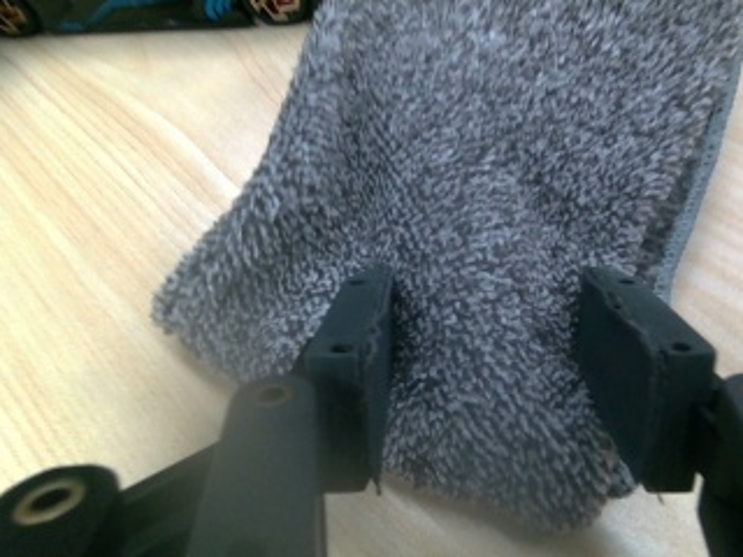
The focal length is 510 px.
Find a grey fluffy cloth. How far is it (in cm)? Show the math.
Pixel: (495, 138)
Endpoints: (259, 167), (671, 273)
Size in pixels = sqrt((671 - 259)^2 + (273 - 167)^2) = 425 px
Real size: about 8.8 cm
Depth = focal length * real size / size in pixels = 510 * 8.8 / 425 = 10.6 cm
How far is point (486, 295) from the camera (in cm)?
9.3
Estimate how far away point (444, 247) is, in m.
0.10
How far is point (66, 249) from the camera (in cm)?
13.3
